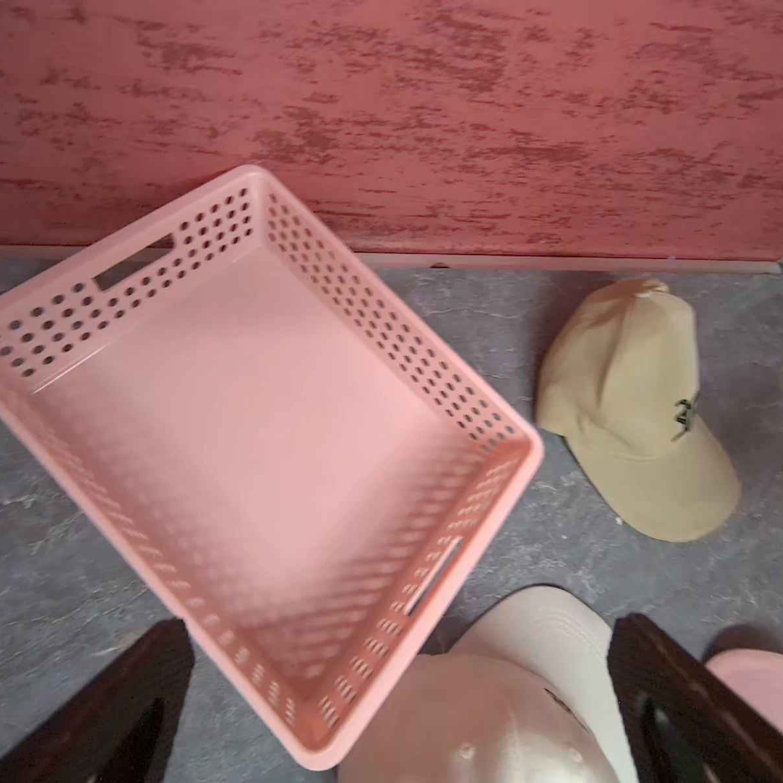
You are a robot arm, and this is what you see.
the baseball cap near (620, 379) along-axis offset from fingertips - 11.7 in
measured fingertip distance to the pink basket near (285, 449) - 11.6 in
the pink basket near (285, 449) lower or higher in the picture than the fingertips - higher
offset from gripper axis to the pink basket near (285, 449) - 3.8 in left, 4.9 in down
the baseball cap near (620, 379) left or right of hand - right
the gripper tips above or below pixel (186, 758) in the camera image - above
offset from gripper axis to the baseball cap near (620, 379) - 7.9 in right, 3.3 in down
